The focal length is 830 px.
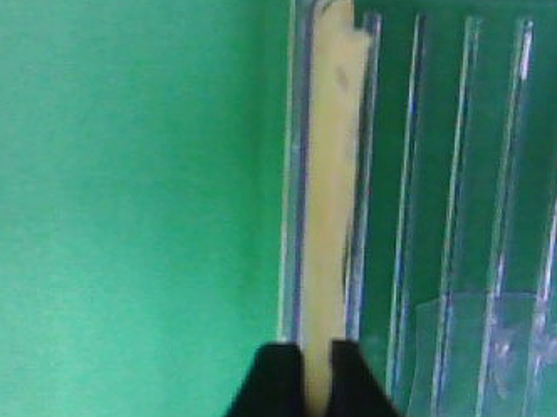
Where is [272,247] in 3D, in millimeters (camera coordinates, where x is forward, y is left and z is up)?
(189, 1, -9)

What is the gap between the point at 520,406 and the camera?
0.20m

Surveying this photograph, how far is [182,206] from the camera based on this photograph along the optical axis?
18.6 cm

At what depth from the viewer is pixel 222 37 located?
17.5 cm

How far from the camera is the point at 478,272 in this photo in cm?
19.1

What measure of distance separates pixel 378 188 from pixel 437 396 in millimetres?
54

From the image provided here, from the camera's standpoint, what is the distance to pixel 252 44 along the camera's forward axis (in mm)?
176

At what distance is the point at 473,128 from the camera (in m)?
0.18

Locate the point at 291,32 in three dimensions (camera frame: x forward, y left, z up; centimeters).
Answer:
(17.5, -0.3, 3.8)

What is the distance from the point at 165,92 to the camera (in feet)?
0.59

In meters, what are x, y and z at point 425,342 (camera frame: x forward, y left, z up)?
(0.195, -0.035, -0.032)

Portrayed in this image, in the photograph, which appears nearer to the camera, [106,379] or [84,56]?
[84,56]

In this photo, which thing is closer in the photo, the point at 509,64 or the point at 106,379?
the point at 509,64

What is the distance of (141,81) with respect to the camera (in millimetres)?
178

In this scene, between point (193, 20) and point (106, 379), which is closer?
point (193, 20)

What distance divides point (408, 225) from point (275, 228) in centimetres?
3.0

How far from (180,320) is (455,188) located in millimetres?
70

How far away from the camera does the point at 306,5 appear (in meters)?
0.17

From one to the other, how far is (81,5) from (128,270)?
0.195 feet

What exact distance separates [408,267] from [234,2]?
71 millimetres
